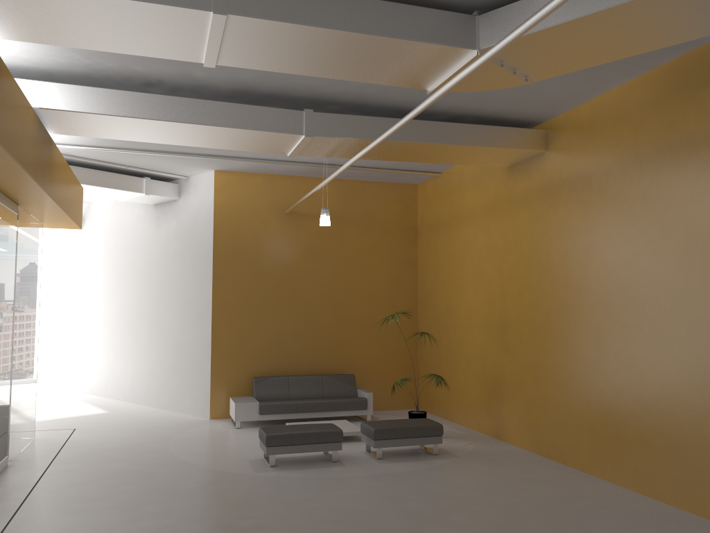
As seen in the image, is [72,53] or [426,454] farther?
[426,454]

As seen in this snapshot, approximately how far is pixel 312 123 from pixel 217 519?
441 cm

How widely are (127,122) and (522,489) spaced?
5.95 m

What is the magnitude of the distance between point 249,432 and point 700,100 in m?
7.65

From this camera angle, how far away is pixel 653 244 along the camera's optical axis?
6.46 m

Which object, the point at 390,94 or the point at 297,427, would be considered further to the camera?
the point at 297,427

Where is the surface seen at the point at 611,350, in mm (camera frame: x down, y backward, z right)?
(962, -7019, 2933)

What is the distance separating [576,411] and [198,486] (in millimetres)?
4576

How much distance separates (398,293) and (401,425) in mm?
4302

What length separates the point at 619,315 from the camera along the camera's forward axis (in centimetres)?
692

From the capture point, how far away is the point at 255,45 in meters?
5.04

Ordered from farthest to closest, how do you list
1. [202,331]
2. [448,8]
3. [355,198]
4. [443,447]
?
1. [355,198]
2. [202,331]
3. [443,447]
4. [448,8]

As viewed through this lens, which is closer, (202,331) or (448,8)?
(448,8)

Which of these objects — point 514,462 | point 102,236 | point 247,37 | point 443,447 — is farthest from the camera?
point 102,236

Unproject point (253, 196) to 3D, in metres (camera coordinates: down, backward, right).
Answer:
(-1.30, -11.47, -1.89)

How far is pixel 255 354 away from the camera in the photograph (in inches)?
444

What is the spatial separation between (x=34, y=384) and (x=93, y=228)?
20.0 ft

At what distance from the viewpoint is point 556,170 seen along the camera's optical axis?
26.6ft

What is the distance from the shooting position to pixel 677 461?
20.0 feet

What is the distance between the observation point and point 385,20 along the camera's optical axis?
488cm

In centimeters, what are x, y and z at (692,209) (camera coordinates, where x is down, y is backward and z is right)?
(-55, -600, 329)

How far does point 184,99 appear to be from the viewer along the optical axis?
6.89 meters

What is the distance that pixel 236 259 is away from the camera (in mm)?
11290
